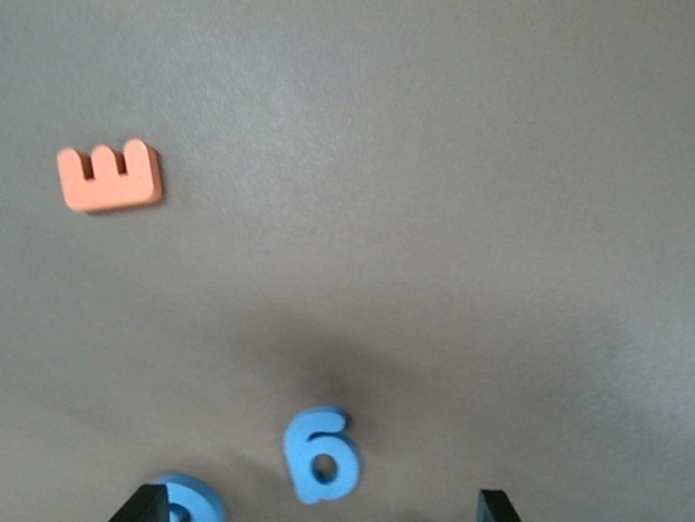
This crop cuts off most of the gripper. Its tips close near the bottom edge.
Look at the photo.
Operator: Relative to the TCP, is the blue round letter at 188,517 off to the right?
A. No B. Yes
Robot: A
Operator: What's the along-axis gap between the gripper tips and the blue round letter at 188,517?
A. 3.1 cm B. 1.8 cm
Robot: A
